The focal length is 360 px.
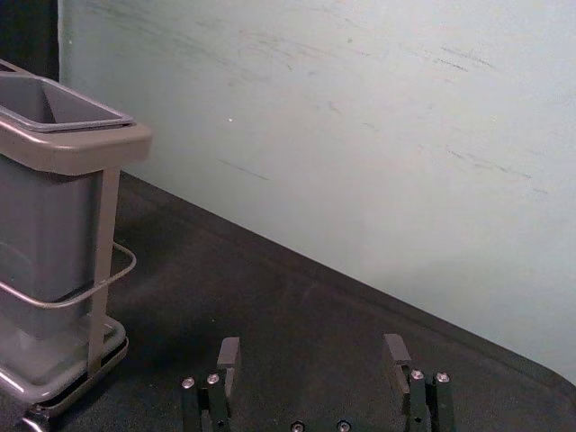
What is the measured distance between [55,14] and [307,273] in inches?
29.67

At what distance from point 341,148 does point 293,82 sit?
151mm

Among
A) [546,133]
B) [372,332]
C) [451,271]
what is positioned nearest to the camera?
[372,332]

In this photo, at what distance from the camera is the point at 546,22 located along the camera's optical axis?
0.51 metres

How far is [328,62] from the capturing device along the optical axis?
0.62 m

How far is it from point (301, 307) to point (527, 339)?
1.959 feet

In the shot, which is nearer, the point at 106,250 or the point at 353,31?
the point at 106,250

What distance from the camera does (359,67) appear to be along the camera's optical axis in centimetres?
60.8

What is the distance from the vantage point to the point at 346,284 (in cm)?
40.0

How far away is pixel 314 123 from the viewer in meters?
0.67

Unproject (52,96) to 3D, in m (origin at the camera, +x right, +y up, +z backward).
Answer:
(-0.122, 0.062, -0.183)

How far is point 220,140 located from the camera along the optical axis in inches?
29.02

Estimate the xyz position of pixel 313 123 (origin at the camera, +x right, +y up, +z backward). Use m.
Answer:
(0.050, 0.175, -0.666)

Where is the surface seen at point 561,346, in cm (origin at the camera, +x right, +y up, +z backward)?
(52.8, -25.0, -67.8)

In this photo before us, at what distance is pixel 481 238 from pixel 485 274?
0.250 feet

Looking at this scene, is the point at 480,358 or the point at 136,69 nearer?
the point at 480,358

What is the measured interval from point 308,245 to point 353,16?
0.44 meters

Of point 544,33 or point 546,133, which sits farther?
point 546,133

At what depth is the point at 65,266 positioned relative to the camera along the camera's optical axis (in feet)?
0.57

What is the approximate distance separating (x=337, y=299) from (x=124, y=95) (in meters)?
0.67

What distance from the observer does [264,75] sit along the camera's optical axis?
0.66m

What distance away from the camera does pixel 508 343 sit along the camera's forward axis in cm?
71.1

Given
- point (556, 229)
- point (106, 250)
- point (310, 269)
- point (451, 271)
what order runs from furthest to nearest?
point (451, 271), point (556, 229), point (310, 269), point (106, 250)
